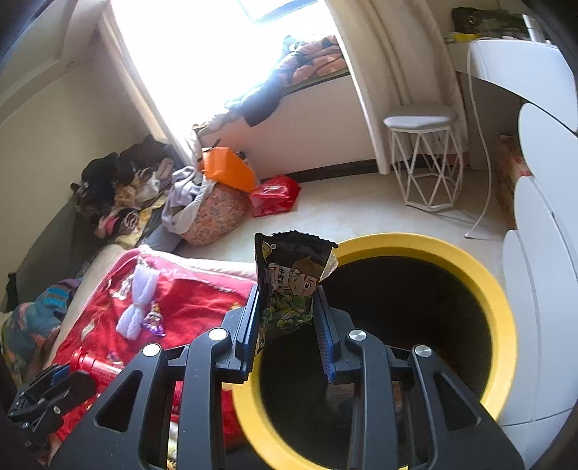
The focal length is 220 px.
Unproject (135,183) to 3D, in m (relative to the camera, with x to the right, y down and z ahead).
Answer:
(-1.196, -0.431, 1.405)

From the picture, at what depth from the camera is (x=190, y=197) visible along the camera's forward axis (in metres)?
1.380

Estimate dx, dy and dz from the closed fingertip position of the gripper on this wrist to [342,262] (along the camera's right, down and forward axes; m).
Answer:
(0.065, -0.007, 0.131)

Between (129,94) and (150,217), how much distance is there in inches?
46.04

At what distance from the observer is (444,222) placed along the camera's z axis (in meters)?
0.800

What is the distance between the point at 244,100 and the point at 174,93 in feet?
2.606

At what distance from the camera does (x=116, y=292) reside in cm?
49.4

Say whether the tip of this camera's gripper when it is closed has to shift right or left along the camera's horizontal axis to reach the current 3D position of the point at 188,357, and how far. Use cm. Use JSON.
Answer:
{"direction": "left", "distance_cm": 3.5}

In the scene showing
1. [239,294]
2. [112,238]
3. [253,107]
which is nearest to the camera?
[239,294]

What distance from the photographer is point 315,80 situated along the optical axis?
1.006 meters

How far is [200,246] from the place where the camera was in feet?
5.203

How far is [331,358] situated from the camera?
0.068 metres

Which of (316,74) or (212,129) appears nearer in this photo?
(316,74)

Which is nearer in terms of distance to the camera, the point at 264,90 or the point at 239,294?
the point at 239,294

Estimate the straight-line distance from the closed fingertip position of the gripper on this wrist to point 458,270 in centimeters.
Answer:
17.8

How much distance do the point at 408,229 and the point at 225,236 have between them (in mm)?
1173

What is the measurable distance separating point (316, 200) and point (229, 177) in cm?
59.9

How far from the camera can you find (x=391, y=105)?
0.846m

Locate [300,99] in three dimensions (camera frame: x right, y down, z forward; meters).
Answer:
(0.078, -0.822, 1.134)

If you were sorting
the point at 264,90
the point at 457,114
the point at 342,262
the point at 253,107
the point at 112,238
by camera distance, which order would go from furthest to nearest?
the point at 112,238 → the point at 253,107 → the point at 264,90 → the point at 457,114 → the point at 342,262

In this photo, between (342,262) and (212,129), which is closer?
(342,262)

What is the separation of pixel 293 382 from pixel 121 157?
1.918 metres

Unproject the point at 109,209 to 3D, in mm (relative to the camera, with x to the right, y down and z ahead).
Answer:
(-1377, -220, 1293)

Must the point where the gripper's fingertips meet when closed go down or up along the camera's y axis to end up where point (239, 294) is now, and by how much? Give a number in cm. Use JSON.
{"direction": "down", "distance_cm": 4.4}

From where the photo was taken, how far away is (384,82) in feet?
2.561

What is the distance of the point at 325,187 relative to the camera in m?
1.438

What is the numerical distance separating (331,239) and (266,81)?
3.246ft
